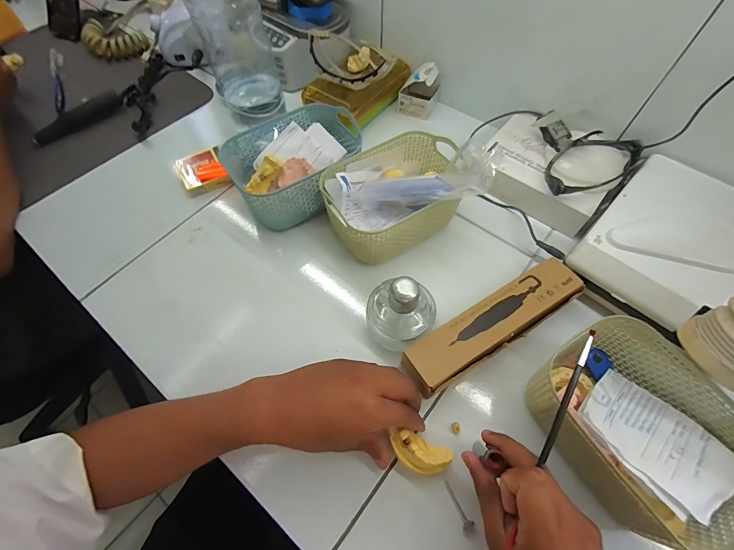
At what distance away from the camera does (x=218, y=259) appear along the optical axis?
0.45 meters

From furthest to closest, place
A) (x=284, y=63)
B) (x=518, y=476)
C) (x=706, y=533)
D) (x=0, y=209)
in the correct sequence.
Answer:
(x=284, y=63), (x=0, y=209), (x=706, y=533), (x=518, y=476)

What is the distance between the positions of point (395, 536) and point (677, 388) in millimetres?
289

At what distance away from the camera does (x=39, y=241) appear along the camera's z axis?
18.76 inches

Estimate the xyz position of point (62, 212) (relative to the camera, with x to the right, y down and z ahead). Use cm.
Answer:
(-44.5, -9.1, 50.4)

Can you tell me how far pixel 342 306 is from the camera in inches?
16.33

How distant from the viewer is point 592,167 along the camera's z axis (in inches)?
17.48

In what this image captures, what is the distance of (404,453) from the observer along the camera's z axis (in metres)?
0.32

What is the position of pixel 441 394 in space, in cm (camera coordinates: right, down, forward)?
(7.9, 12.8, 36.7)

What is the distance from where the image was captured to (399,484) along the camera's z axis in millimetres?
333

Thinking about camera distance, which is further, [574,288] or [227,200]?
[227,200]

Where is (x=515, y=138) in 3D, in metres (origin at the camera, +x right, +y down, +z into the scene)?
(0.211, -0.194, 0.490)

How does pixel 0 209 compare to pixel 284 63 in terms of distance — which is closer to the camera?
pixel 0 209

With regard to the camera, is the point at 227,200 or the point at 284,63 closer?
the point at 227,200

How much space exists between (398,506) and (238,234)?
14.62 inches

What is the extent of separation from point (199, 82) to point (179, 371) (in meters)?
0.52

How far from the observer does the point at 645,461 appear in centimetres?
27.7

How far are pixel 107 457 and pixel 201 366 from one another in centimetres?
10.9

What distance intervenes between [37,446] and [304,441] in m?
0.24

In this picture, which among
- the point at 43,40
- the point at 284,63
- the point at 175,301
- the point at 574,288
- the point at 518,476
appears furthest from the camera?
the point at 43,40

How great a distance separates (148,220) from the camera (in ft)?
1.68

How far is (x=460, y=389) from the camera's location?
36.9 centimetres

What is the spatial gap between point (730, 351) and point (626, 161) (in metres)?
0.30
